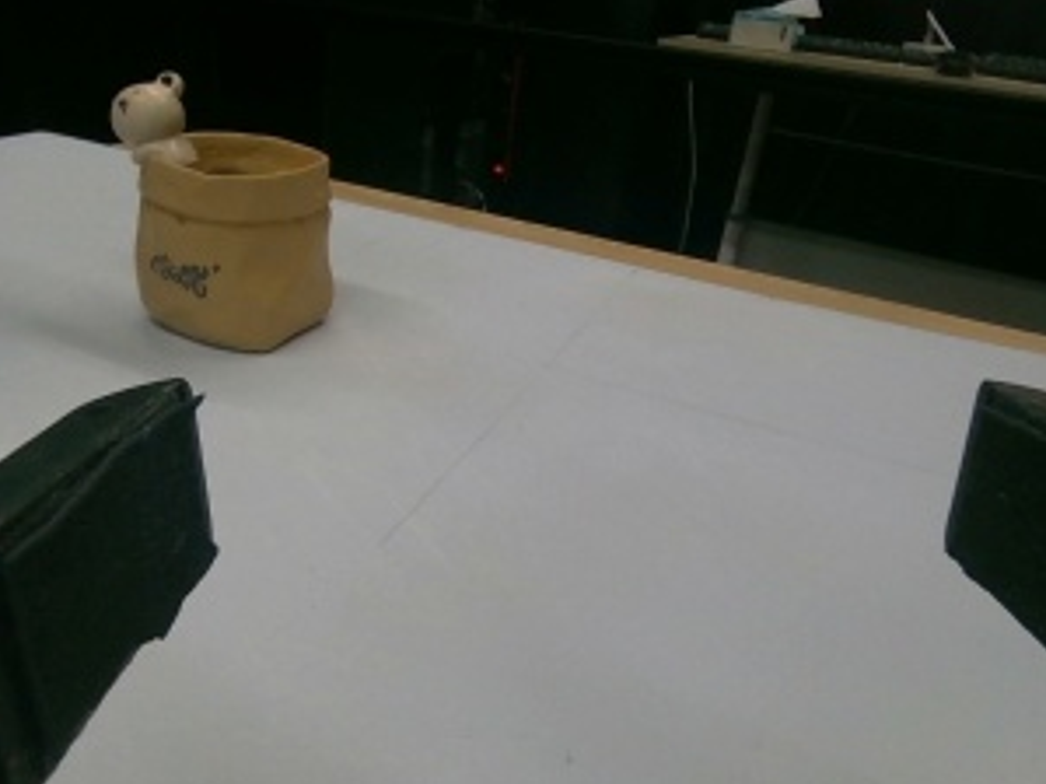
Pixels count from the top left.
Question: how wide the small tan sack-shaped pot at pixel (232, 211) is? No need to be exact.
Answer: Around 3 inches across.

